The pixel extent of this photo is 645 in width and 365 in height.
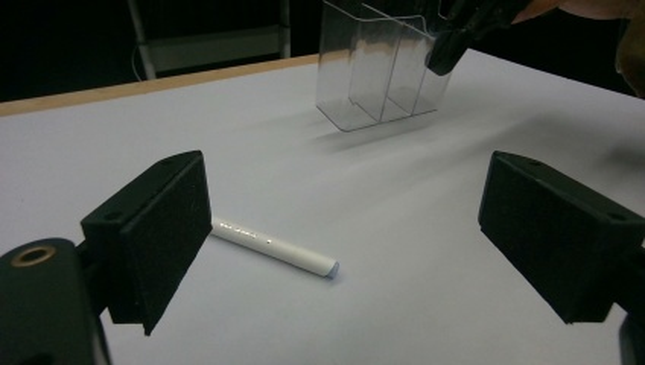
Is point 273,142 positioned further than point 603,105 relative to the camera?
No

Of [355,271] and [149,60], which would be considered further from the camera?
[149,60]

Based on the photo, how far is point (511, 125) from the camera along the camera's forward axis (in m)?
0.406

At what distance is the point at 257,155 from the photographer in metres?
0.328

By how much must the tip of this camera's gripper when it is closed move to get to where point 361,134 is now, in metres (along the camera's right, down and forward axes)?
(0.039, -0.049, 0.263)

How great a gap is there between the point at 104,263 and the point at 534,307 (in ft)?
0.757

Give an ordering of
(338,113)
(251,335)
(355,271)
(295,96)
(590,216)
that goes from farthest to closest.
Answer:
(295,96) → (338,113) → (355,271) → (251,335) → (590,216)

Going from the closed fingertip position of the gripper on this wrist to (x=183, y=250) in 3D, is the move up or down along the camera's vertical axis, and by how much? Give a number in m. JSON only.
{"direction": "down", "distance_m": 0.022}

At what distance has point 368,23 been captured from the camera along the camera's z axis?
0.931ft

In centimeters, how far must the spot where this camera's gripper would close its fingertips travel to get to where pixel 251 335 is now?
12.5

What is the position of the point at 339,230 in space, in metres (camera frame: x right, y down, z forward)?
(0.013, 0.036, 0.251)

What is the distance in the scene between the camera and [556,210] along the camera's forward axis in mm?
73

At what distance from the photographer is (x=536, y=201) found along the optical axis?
0.079 meters

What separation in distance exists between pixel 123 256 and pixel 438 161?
1.031ft

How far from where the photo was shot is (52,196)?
267mm

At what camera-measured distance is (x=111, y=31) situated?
155.8 cm

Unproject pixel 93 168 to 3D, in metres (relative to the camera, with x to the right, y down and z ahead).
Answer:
(-0.209, -0.013, 0.299)

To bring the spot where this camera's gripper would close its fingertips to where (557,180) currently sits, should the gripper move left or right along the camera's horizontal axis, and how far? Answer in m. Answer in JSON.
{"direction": "right", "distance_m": 0.051}

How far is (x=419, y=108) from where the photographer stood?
38.6 cm

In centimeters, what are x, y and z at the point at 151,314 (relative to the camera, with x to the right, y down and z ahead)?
(-3.7, 2.9, 7.2)

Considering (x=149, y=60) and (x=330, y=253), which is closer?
(x=330, y=253)

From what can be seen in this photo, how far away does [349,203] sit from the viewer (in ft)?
0.909

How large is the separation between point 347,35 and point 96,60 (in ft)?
5.943

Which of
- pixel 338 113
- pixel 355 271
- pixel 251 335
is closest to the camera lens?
pixel 251 335

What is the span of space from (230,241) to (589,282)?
0.206 meters

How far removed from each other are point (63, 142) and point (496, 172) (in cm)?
39.3

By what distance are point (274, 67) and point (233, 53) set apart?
1.422 metres
